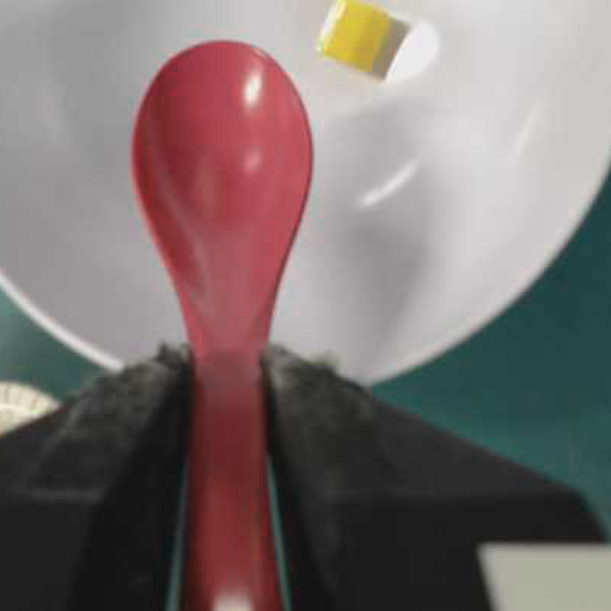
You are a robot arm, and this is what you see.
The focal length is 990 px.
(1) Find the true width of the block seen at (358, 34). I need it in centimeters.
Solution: That'd be about 1.6 centimeters.
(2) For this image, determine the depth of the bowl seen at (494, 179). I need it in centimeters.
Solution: Estimated at 24.0 centimeters.
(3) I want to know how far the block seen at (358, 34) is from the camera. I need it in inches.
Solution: Somewhere near 10.0 inches.
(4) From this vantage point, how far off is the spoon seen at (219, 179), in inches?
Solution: Maybe 7.0 inches.
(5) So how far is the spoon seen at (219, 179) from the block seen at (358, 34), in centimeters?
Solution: 9.7 centimeters
